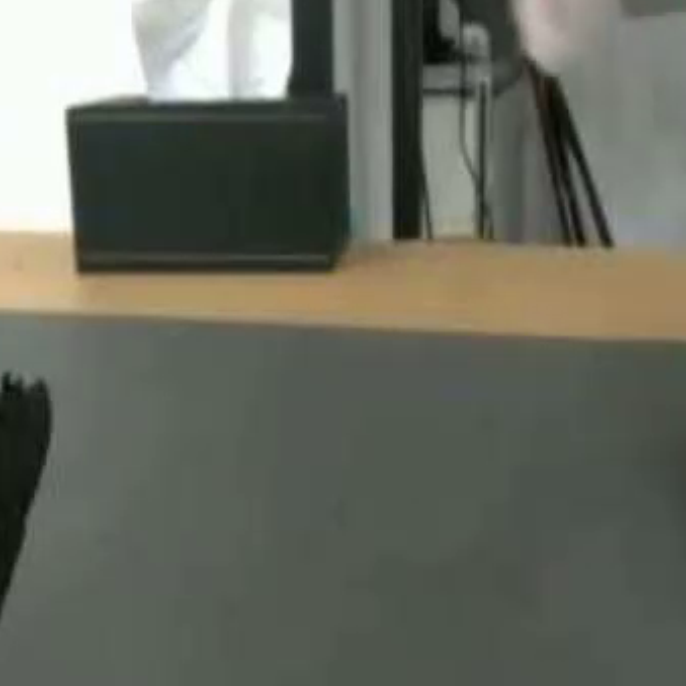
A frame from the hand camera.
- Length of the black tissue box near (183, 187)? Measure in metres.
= 0.210
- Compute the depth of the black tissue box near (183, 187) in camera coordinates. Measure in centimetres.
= 73.6
